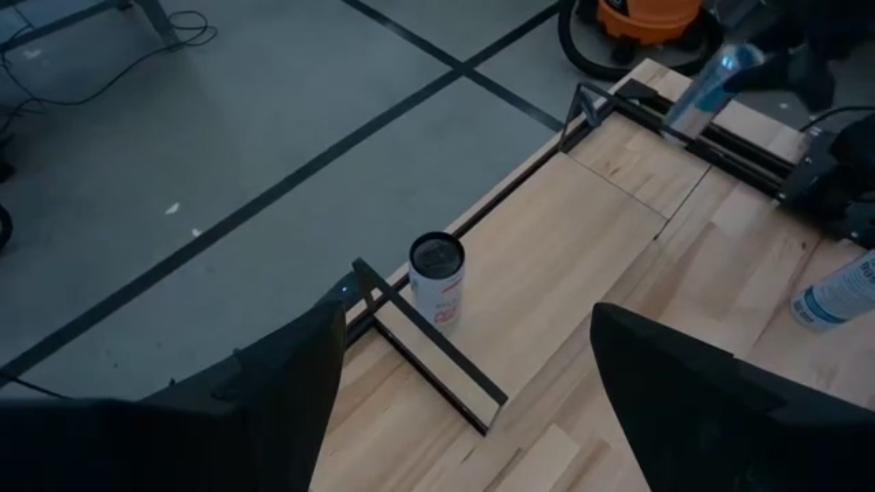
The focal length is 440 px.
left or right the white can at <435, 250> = Left.
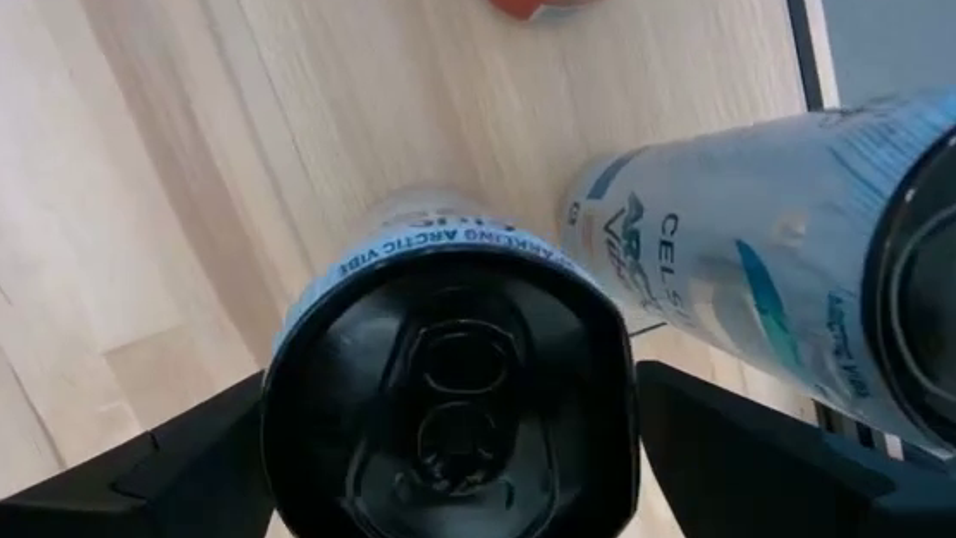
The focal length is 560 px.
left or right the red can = Right.
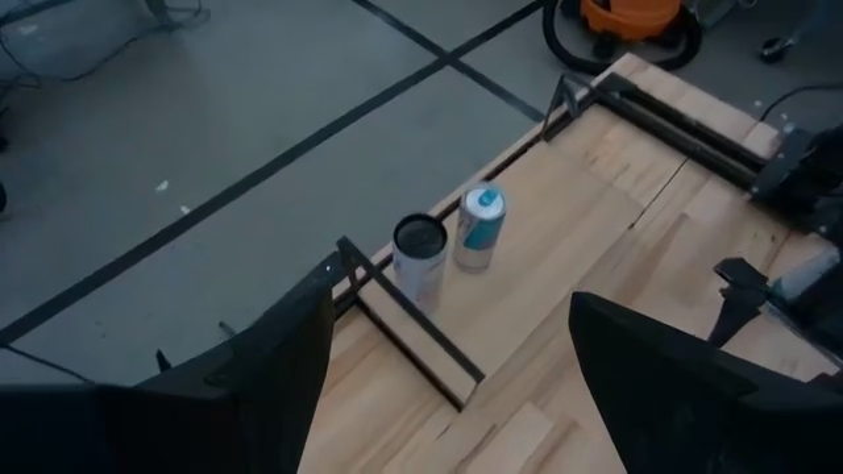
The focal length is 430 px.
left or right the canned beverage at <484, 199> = Right.
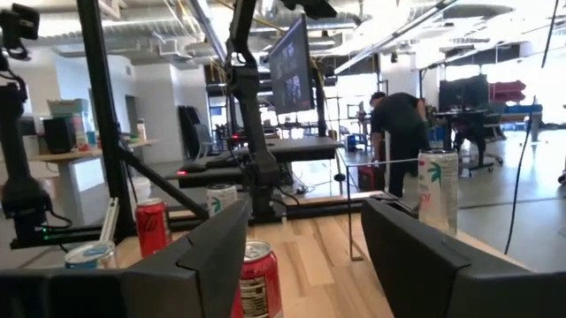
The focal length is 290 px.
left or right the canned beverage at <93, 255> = Left.
